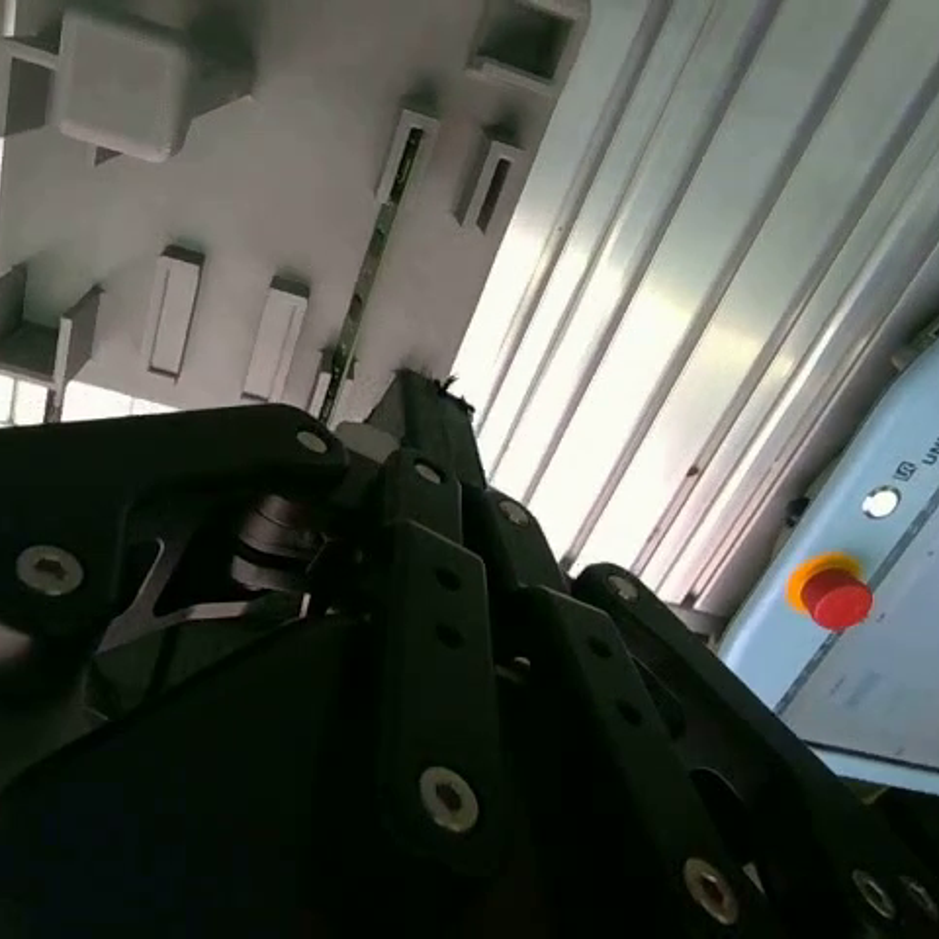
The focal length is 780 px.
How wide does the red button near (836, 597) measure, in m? 0.031
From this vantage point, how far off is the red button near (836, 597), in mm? 364
